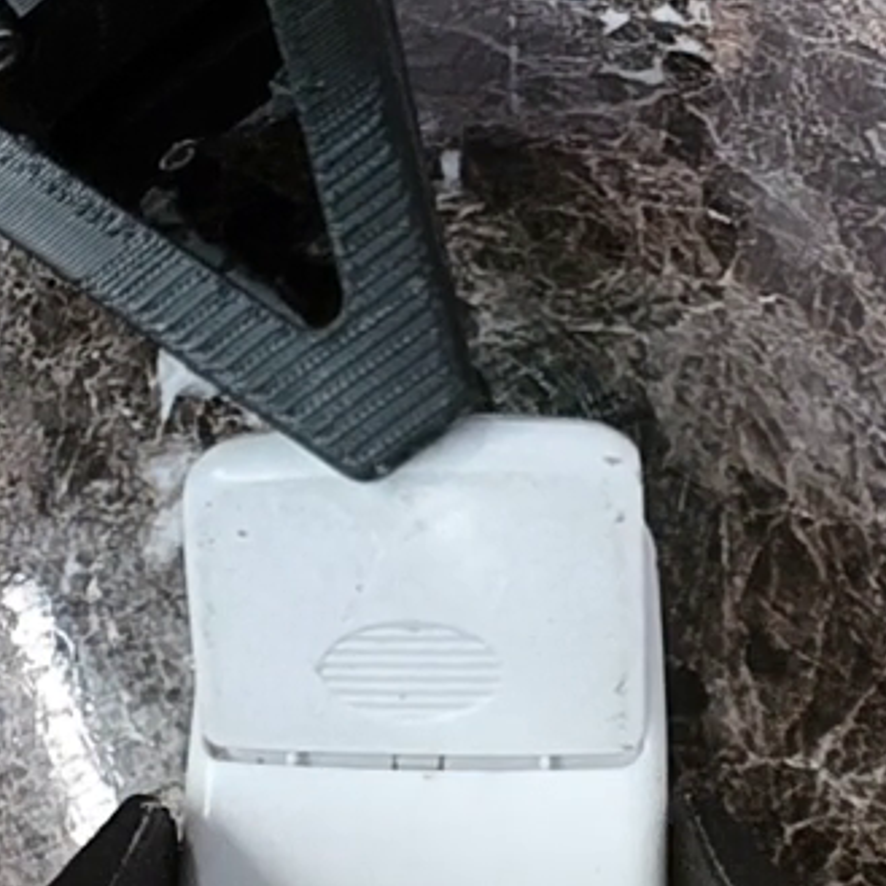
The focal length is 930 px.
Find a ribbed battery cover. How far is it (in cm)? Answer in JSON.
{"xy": [413, 601], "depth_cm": 9.3}
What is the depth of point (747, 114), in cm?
15.2
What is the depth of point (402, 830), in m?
0.086
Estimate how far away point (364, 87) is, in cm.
8.8
